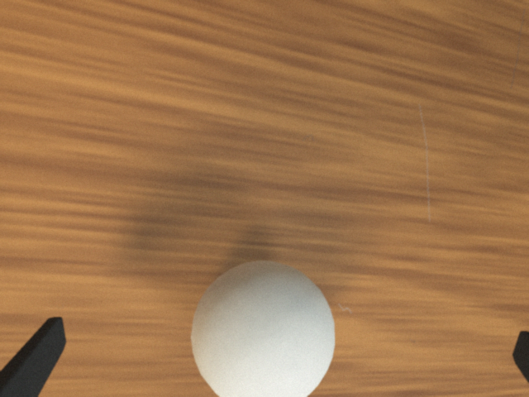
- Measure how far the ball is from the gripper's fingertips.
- ~0.3 inches.
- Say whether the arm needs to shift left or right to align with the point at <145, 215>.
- Left.
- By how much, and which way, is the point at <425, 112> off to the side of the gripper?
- 1.9 inches to the right.
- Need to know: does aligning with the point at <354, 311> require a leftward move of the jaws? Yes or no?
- No.
